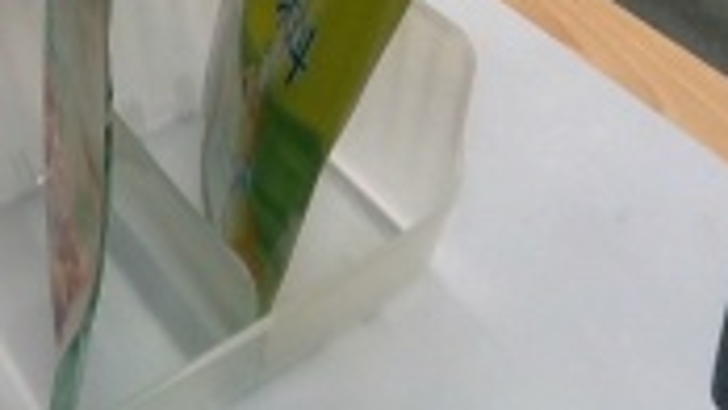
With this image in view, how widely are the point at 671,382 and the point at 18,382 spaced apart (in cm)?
21.4

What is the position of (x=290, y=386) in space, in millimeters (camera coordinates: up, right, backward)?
(-60, -25, -300)

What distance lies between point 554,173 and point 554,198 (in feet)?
0.043

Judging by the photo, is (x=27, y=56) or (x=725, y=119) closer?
(x=27, y=56)

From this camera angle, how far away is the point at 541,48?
0.418m

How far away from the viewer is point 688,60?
447mm

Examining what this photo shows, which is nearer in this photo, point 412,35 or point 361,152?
point 412,35

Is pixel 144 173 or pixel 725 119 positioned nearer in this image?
pixel 144 173

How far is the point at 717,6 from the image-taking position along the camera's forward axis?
1.486m

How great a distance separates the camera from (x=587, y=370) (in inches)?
12.32

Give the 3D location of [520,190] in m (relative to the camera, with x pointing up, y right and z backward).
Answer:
(0.006, 0.058, -0.361)

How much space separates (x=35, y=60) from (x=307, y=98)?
14.5 centimetres

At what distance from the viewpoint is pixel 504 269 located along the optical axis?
0.336m

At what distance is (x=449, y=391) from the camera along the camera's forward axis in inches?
11.95

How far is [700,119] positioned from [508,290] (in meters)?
0.146

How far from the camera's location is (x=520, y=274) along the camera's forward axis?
1.102ft

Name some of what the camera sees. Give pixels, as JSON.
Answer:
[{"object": "green pouch", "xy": [77, 77]}]

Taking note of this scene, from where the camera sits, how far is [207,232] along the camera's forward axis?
0.863ft
